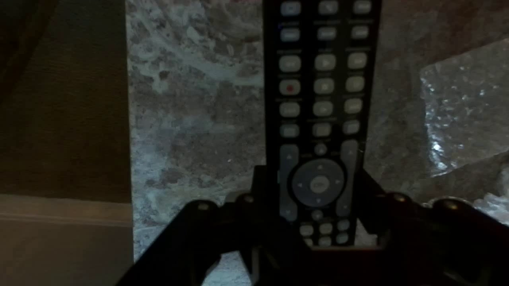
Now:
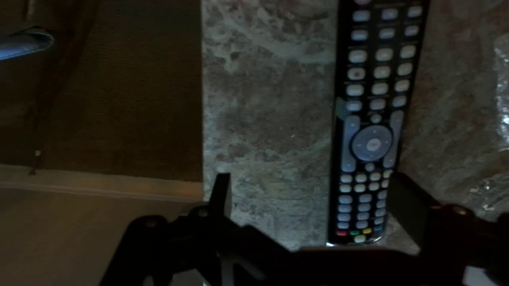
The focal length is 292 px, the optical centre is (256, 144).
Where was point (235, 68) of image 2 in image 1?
[165, 88]
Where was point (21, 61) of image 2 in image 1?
out of view
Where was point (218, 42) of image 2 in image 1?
[145, 60]
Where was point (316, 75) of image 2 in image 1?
[251, 98]
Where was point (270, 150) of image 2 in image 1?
[206, 175]
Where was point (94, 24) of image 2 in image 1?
[41, 36]
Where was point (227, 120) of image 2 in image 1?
[157, 143]
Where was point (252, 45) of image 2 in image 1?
[182, 65]
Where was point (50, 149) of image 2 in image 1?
out of view
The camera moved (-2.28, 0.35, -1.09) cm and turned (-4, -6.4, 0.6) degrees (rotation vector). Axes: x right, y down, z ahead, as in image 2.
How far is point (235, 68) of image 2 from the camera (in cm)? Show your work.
In image 1: (165, 88)
Lens distortion: small
Without the rotation = (165, 88) rotated by (4, 6.4, -0.6) degrees = (198, 69)
Disparity in x = 198 - 235 = -37 px
Pixels from centre = 198 - 256 = -58 px
Depth = (focal length * move right - pixels from centre * move ahead) / disparity = (292 * (-2.28) - (-58) * (-1.09)) / (-37) = (-665.76 - 63.22) / (-37) = -728.98 / (-37) = 19.7 cm
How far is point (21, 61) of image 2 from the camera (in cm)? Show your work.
In image 1: out of view, so can't triangulate
Depth by eye: about 75.0 cm
